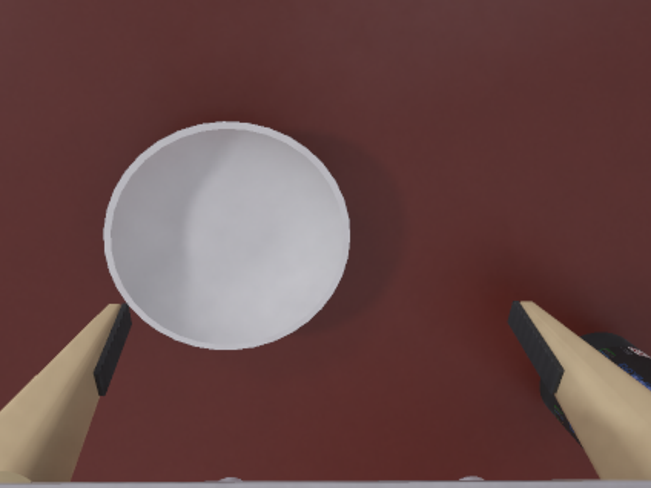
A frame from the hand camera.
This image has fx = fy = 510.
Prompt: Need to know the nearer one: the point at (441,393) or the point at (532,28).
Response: the point at (532,28)

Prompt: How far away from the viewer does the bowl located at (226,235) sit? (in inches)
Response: 10.0 inches

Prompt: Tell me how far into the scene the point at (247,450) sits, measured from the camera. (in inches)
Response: 12.3 inches

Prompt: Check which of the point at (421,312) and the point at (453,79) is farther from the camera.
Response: the point at (421,312)

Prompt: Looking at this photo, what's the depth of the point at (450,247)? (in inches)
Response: 11.2 inches

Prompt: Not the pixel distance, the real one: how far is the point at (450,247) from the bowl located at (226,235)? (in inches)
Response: 4.8 inches

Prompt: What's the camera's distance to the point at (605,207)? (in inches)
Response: 11.5 inches

